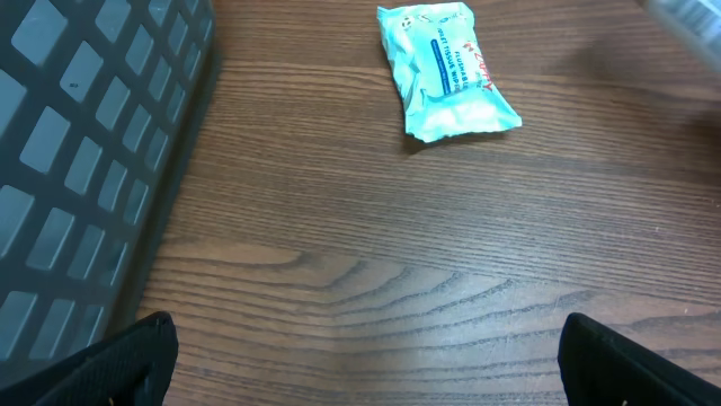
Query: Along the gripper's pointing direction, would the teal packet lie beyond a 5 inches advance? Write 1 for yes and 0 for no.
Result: 1
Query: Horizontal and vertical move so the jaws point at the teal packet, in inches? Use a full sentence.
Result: In its own frame, the gripper should go toward the teal packet by 2.6 inches to the right and 0.9 inches up.
